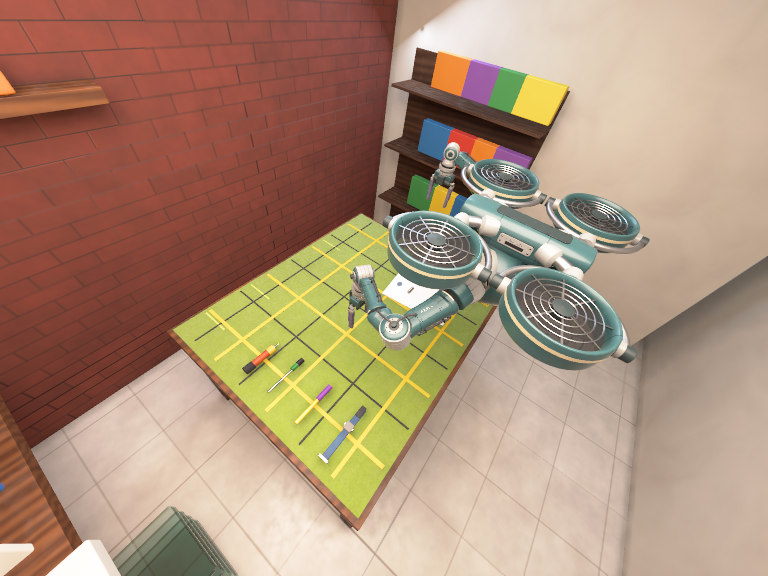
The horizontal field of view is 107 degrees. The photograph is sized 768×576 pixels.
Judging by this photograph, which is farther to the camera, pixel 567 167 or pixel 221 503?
pixel 567 167

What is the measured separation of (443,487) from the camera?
1.598 meters

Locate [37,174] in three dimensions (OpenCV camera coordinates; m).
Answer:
(-1.230, -0.403, 1.009)

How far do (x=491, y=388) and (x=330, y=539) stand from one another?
1314 mm

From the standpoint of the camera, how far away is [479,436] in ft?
5.914

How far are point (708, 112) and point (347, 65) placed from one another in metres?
1.940

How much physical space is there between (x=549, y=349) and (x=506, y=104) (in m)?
1.626

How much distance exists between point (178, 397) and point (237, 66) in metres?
1.842

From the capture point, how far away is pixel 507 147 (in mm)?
1960

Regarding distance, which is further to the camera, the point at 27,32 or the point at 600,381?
the point at 600,381

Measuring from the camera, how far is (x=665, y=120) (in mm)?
1465

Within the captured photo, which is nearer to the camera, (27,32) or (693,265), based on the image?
(27,32)

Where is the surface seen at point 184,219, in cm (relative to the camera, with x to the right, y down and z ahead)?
(-105.4, -36.2, 150.3)

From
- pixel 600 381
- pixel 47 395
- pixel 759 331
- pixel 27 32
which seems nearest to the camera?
pixel 27 32

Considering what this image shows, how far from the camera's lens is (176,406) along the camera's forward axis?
1.702 meters

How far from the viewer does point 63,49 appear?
915 millimetres

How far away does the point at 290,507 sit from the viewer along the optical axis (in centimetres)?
145.9

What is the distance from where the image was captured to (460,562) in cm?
140.0

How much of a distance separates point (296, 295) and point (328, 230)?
127.7cm

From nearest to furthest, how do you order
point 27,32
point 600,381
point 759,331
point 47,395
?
point 27,32, point 47,395, point 759,331, point 600,381

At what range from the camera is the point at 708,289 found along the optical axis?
1.739 meters

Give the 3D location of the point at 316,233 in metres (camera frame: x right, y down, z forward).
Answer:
(-0.586, -0.473, 2.469)

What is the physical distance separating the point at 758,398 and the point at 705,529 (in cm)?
65.8
